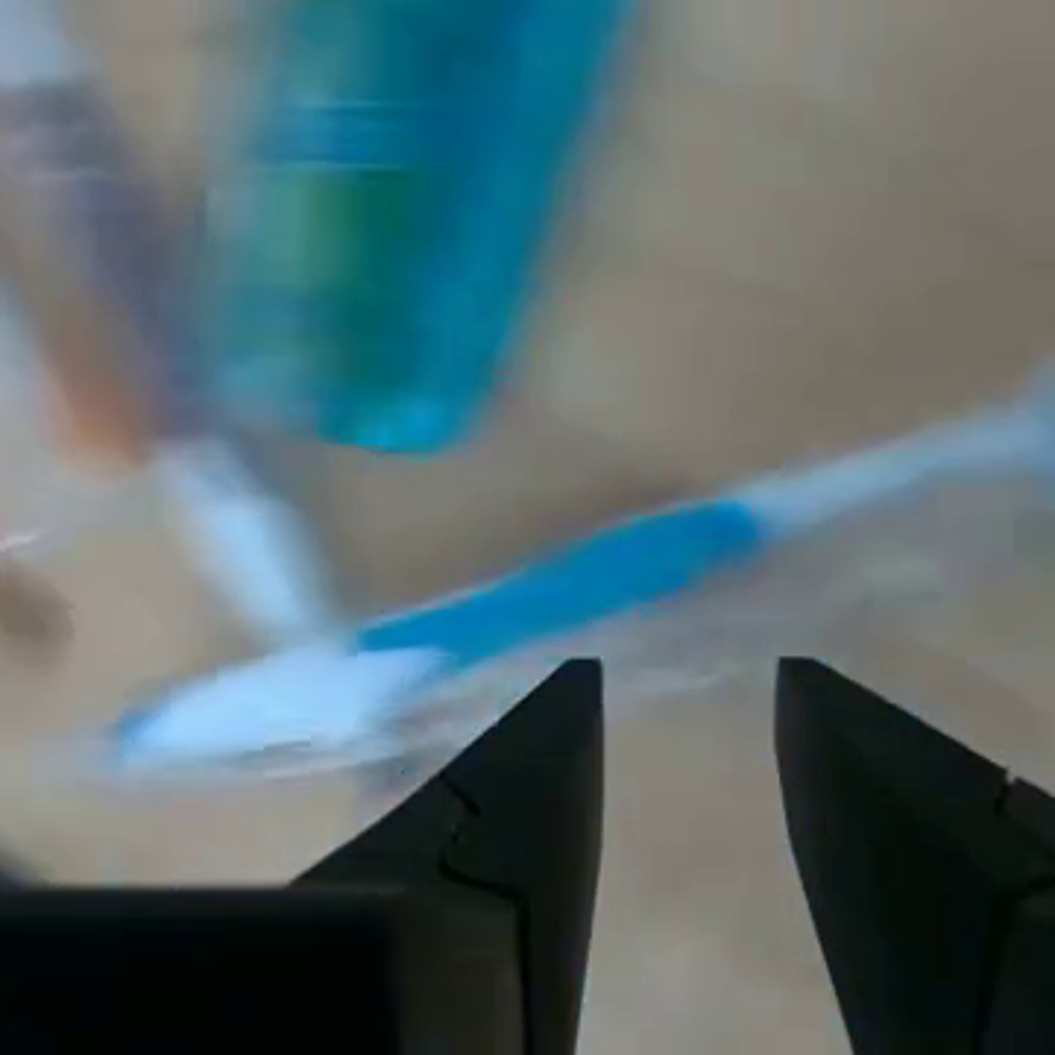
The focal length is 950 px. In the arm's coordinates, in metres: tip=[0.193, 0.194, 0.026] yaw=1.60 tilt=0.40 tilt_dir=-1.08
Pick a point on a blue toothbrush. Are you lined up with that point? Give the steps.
Blue toothbrush: pixel (657, 558)
Where the gripper would land: (743, 571)
Gap right in the picture ≈ -0.012 m
Gap up in the picture ≈ -0.001 m
Picture right, in the arm's axes = (cos(yaw), sin(yaw)) = (cos(1.60), sin(1.60)) = (-0.029, 1.000)
Picture up, in the arm's axes = (-sin(yaw), cos(yaw)) = (-1.000, -0.029)
Move = gap right · picture right + gap up · picture up = -0.012 · (-0.029, 1.000) + (-0.001) · (-1.000, -0.029) = (0.001, -0.012) m
New position = tip + move = (0.193, 0.194) + (0.001, -0.012) = (0.194, 0.182) m
Length of the move = √(0.001² + (-0.012)²) = 0.012 m
Lined up (within 0.02 m)? 0.012 < 0.02, so yes
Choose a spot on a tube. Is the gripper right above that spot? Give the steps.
Tube: pixel (402, 238)
Where the gripper would land: (743, 571)
Gap right in the picture ≈ -0.048 m
Gap up in the picture ≈ 0.041 m
Picture right, in the arm's axes = (cos(yaw), sin(yaw)) = (cos(1.60), sin(1.60)) = (-0.029, 1.000)
Picture up, in the arm's axes = (-sin(yaw), cos(yaw)) = (-1.000, -0.029)
Move = gap right · picture right + gap up · picture up = -0.048 · (-0.029, 1.000) + 0.041 · (-1.000, -0.029) = (-0.040, -0.049) m
New position = tip + move = (0.193, 0.194) + (-0.040, -0.049) = (0.153, 0.145) m
Length of the move = √((-0.040)² + (-0.049)²) = 0.063 m
Lined up (within 0.02 m)? 0.063 ≥ 0.02, so no
